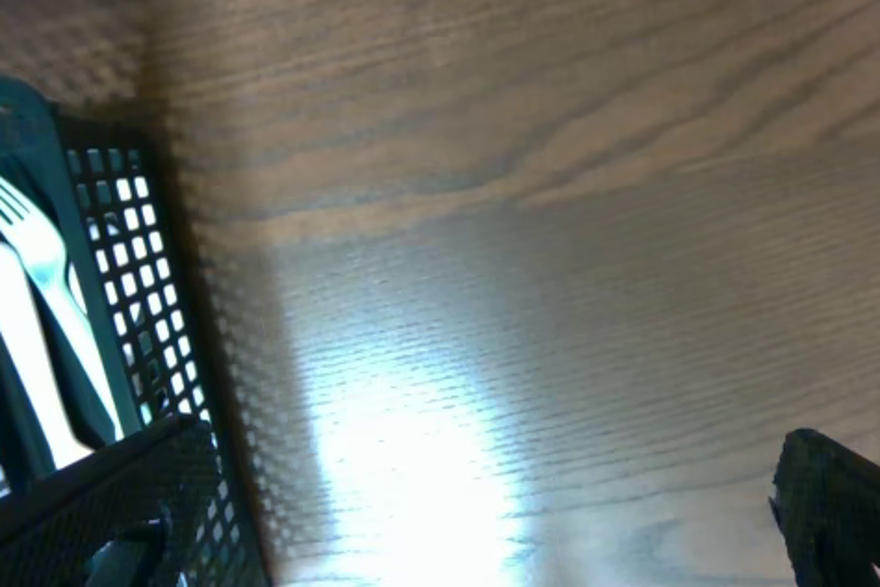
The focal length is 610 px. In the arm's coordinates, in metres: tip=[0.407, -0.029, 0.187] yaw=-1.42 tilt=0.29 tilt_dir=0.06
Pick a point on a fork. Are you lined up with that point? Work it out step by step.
Fork: pixel (15, 214)
Spot straight below the gripper: (482, 263)
Gap right in the image ≈ -0.216 m
Gap up in the image ≈ 0.025 m
Image right, in the arm's axes = (cos(yaw), sin(yaw)) = (cos(-1.42), sin(-1.42)) = (0.150, -0.989)
Image up, in the arm's axes = (-sin(yaw), cos(yaw)) = (0.989, 0.150)
Move = gap right × image right + gap up × image up = -0.216 × (0.150, -0.989) + 0.025 × (0.989, 0.150) = (-0.008, 0.217) m
Target = tip + move = (0.407, -0.029) + (-0.008, 0.217) = (0.399, 0.188) m
Distance to move = √((-0.008)² + 0.217²) = 0.217 m
Lined up (within 0.02 m)? 0.217 ≥ 0.02, so no
